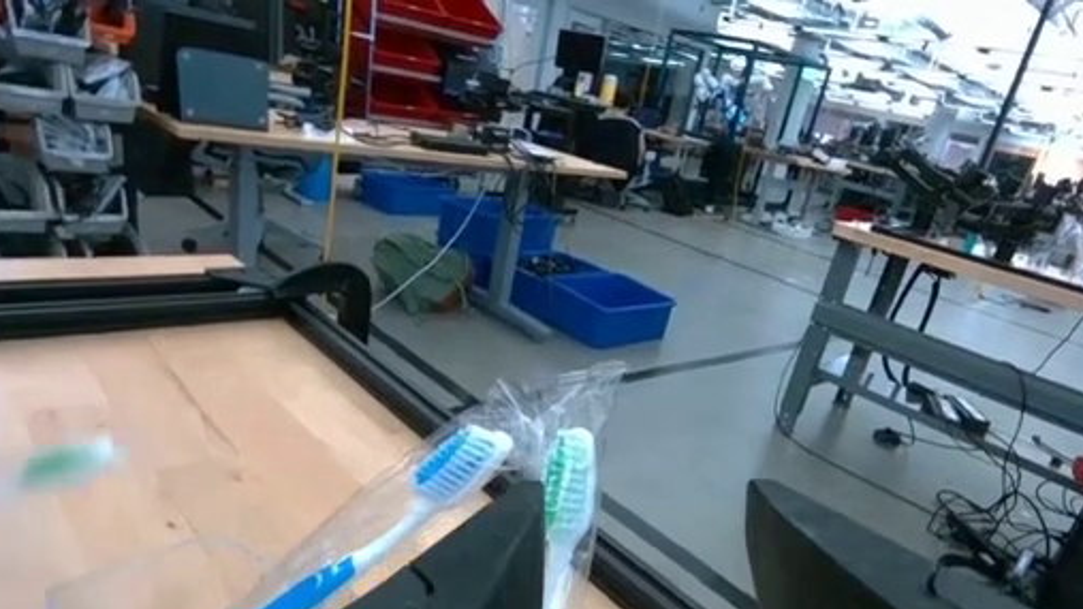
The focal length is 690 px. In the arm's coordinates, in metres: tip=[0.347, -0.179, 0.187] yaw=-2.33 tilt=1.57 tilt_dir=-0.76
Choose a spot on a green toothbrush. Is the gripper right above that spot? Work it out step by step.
Green toothbrush: at (571, 460)
Going straight down, the gripper lands: below the image
Offset right in the image: about -0.007 m
Offset up in the image: about 0.069 m
Image right, in the arm's axes = (cos(yaw), sin(yaw)) = (cos(-2.33), sin(-2.33)) = (-0.688, -0.725)
Image up, in the arm's axes = (-sin(yaw), cos(yaw)) = (0.725, -0.688)
Move = offset right * image right + offset up * image up = -0.007 * (-0.688, -0.725) + 0.069 * (0.725, -0.688) = (0.055, -0.042) m
Target = tip + move = (0.347, -0.179) + (0.055, -0.042) = (0.402, -0.221) m
Distance to move = sqrt(0.055^2 + (-0.042)^2) = 0.069 m
Lined up (within 0.02 m)? 0.069 >= 0.02, so no
